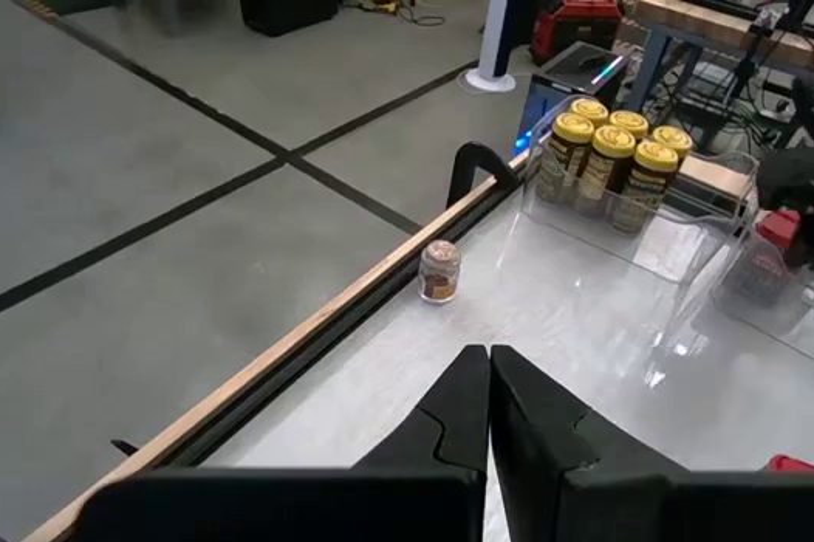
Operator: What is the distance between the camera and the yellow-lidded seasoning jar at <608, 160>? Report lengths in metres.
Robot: 0.590m
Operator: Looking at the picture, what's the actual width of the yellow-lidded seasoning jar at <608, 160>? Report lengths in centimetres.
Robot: 4.9cm
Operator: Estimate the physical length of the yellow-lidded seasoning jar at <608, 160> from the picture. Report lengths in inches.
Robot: 4.4in
